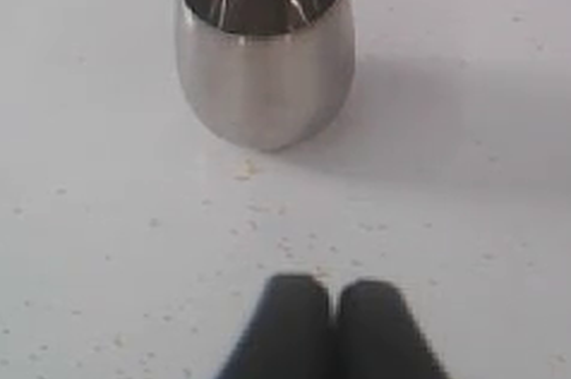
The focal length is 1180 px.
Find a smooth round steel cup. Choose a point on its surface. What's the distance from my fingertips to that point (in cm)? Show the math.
Where the fingertips would meet: at (327, 370), depth: about 12.0 cm
Smooth round steel cup: at (265, 1), depth: about 50.7 cm
Forward = object depth - fingertip depth = 50.7 - 12.0 = 38.7 cm
Right of the fingertips: about -2.9 cm
Down from the fingertips: about -5.6 cm
Straight-line distance = sqrt(forward^2 + right^2 + down^2) = sqrt(38.7^2 + (-2.9)^2 + (-5.6)^2) = 39.2 cm
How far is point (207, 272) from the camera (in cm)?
46.3
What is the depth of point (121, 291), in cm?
45.7
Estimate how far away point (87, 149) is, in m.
0.506
